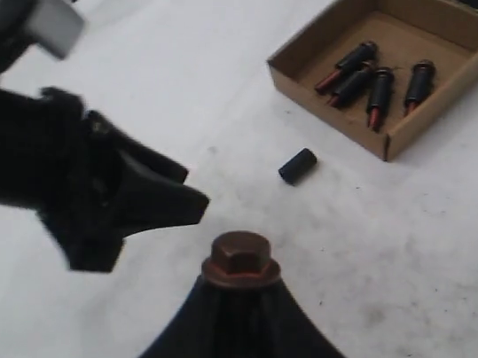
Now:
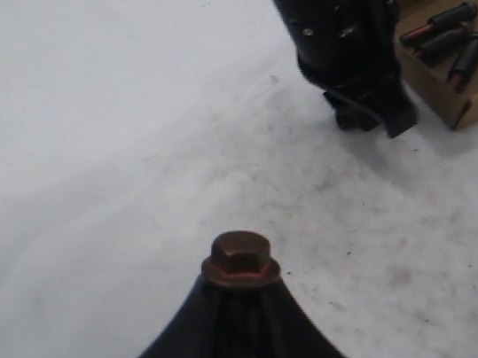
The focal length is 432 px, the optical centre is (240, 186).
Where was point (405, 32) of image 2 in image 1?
[319, 81]
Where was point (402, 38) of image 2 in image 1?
[317, 87]
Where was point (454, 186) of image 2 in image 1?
[401, 214]
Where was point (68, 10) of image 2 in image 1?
hidden
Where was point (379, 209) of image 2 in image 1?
[338, 253]
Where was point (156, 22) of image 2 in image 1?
hidden
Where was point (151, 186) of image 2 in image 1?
[114, 284]
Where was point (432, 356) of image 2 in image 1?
out of view
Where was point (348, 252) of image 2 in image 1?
[320, 304]
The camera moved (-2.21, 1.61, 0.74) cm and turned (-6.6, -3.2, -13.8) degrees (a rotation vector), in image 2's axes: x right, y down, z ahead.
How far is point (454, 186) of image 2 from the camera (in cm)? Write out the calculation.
In image 1: (401, 214)
Lens distortion: small
Without the rotation = (401, 214) rotated by (6.6, 3.2, 13.8) degrees = (422, 206)
Shift in x = 422 - 454 = -32 px
Pixels from centre = 422 - 240 = 182 px
Depth = (focal length * move right - pixels from centre * move ahead) / shift = (432 * (-2.21) - 182 * 0.74) / (-32) = (-954.72 - 134.68) / (-32) = -1089.4 / (-32) = 34.0 cm
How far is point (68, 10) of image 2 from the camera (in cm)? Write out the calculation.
In image 1: hidden, so can't triangulate
Depth ≈ 53.2 cm
